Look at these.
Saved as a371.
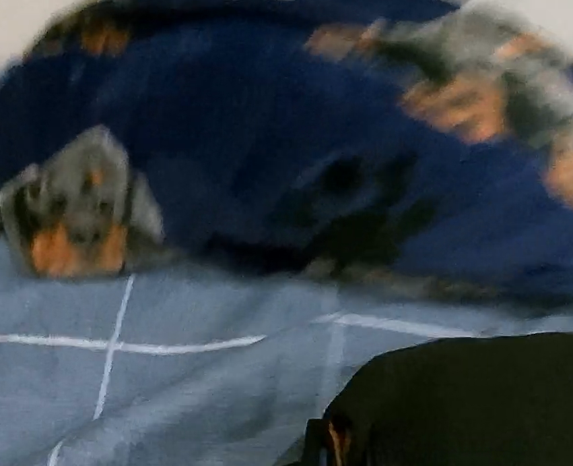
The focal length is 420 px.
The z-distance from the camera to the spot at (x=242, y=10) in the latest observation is twenty-five centimetres.
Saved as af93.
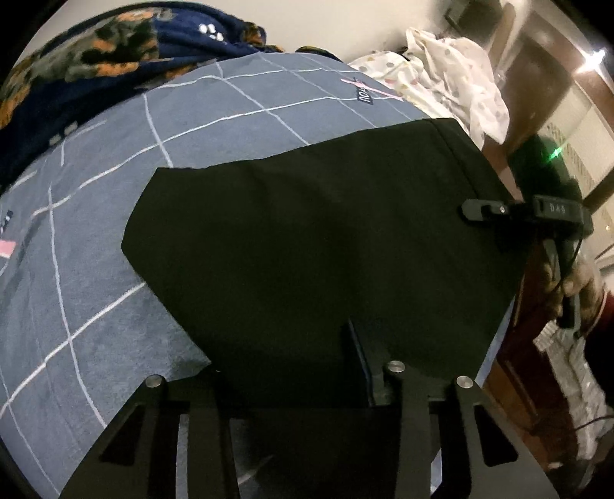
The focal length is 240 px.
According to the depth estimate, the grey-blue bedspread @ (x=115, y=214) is thirteen centimetres from the camera.
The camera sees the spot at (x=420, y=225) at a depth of sixteen centimetres.
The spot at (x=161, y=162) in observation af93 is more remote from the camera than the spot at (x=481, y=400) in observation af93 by eleven centimetres.
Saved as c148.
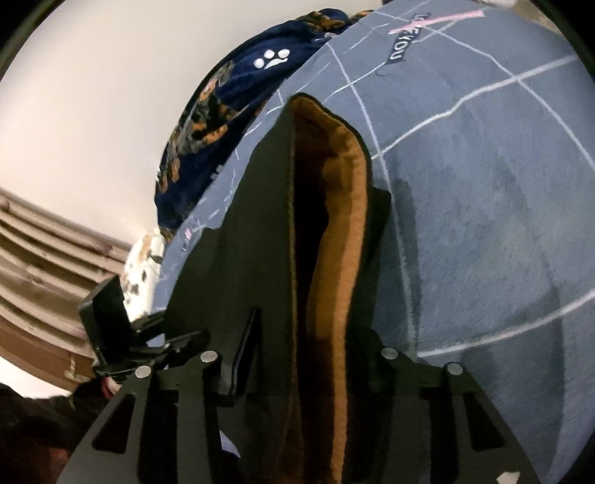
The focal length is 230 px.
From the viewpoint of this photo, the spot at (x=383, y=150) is thirteen centimetres away.
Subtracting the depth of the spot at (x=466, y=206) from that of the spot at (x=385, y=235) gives three centimetres.
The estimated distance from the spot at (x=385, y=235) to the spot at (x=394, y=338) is five centimetres.
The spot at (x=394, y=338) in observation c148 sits nine centimetres from the camera.
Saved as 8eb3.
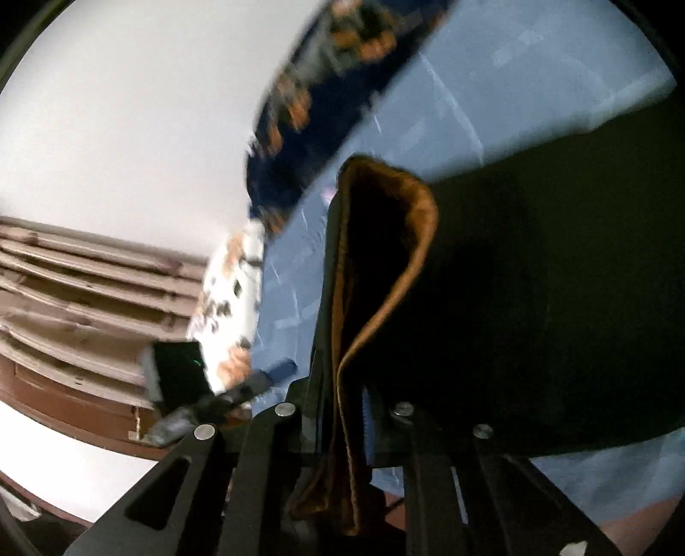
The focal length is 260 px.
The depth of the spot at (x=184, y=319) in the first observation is twenty-one centimetres.
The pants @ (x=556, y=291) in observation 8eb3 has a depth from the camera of eleven centimetres.
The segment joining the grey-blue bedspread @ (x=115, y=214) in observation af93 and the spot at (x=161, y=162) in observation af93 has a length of six centimetres.
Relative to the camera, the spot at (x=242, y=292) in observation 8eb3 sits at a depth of seventy-three centimetres.
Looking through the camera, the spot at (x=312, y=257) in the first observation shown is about twenty-three centimetres away.
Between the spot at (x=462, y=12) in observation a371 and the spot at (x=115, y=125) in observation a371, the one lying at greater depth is the spot at (x=462, y=12) in observation a371.
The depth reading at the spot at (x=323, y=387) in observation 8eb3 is nine centimetres.
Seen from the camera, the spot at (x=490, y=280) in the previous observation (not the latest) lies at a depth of seven centimetres.
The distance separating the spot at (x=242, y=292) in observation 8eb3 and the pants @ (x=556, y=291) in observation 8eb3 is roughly seventy-four centimetres.
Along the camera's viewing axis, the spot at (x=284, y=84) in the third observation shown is thirty-three centimetres out.
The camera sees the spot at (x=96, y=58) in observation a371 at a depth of twenty-six centimetres.
